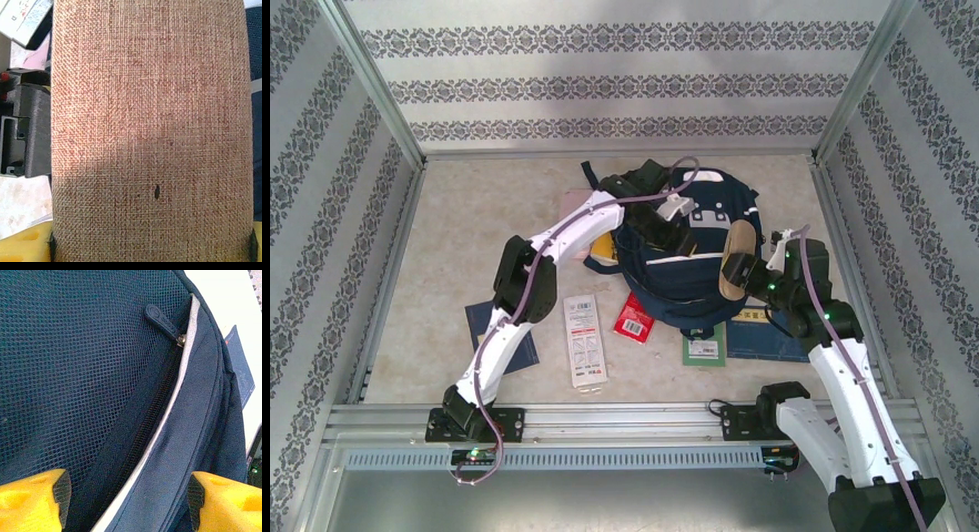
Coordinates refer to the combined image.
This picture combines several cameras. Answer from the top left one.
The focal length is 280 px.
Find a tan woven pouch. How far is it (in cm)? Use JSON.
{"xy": [153, 102], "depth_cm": 7.2}
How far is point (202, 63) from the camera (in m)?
0.074
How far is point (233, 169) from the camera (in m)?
0.074
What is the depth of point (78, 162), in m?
0.073
